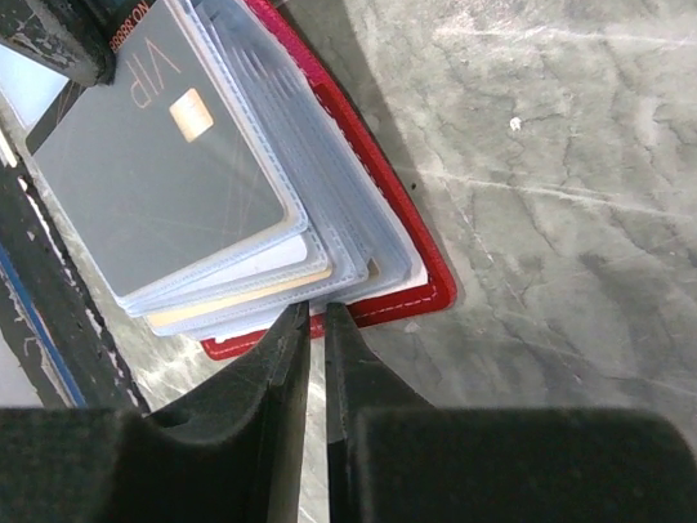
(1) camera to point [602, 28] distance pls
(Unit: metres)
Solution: About 0.090 m.
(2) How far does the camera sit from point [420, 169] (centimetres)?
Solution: About 12.1 cm.
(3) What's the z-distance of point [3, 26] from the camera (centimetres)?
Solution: About 11.2 cm.
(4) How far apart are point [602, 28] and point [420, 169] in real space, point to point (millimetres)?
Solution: About 44 mm.
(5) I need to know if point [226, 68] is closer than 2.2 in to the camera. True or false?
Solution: False.
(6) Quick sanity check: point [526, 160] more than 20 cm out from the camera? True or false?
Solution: False.
